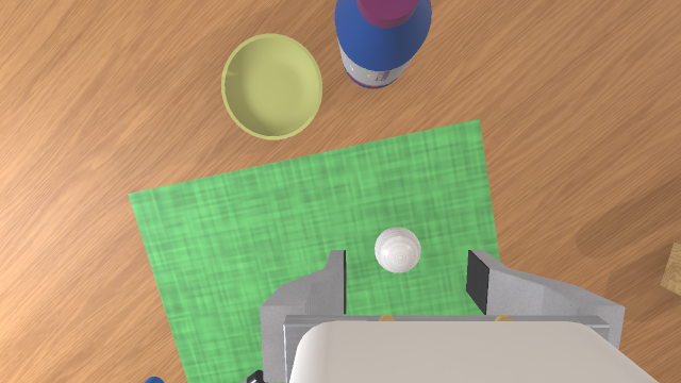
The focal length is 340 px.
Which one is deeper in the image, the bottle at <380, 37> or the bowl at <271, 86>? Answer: The bowl
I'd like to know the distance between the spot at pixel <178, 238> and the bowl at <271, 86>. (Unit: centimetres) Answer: Approximately 17.1 cm
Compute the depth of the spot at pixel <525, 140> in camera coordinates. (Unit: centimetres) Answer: Approximately 29.5 cm
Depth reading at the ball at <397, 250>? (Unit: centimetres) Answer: Approximately 27.6 cm
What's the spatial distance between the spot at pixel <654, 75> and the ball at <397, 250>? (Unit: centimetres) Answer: Approximately 25.9 cm
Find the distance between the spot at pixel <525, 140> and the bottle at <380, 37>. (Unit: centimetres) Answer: Approximately 18.8 cm
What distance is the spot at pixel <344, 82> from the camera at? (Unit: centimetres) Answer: Approximately 29.4 cm
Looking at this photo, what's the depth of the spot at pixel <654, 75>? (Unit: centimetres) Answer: Approximately 28.0 cm
